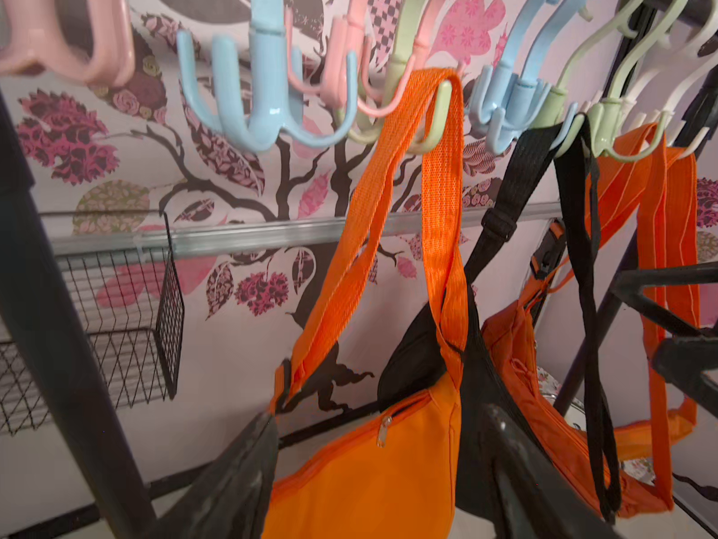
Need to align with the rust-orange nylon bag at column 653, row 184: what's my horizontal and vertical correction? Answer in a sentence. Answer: To point right at the rust-orange nylon bag at column 653, row 184, I need to shift 11.1 inches to the right and 0.5 inches up.
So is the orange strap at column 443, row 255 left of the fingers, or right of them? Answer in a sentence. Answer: For alignment with the orange strap at column 443, row 255, the direction of travel is right.
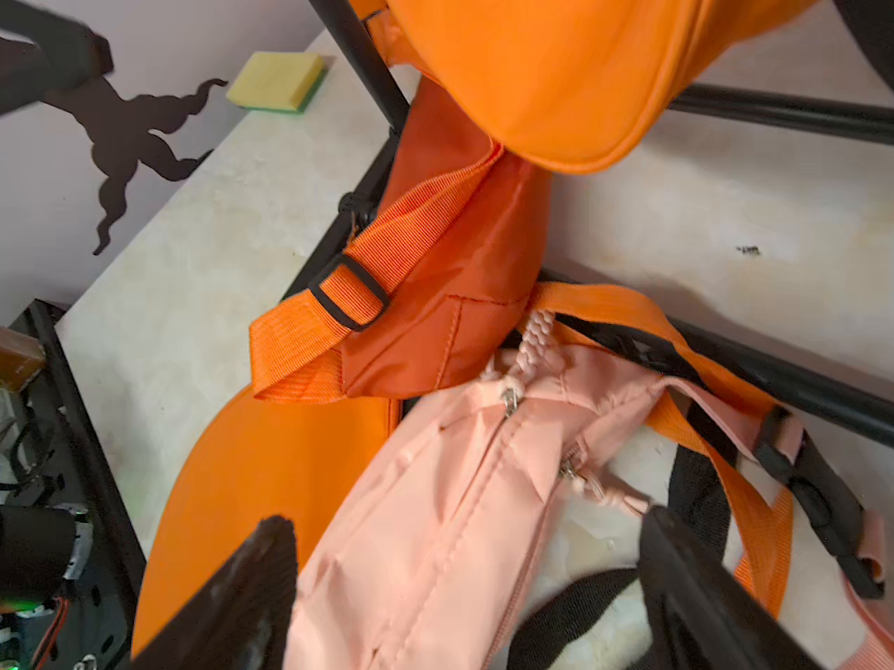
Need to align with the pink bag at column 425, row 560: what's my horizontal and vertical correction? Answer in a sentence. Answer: To point right at the pink bag at column 425, row 560, I need to shift 0.8 inches to the left and 4.5 inches down.
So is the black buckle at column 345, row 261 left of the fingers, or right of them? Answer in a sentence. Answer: For alignment with the black buckle at column 345, row 261, the direction of travel is left.
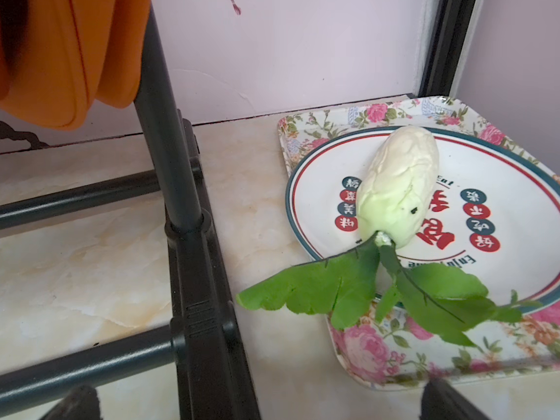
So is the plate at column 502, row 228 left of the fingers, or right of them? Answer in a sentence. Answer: For alignment with the plate at column 502, row 228, the direction of travel is right.
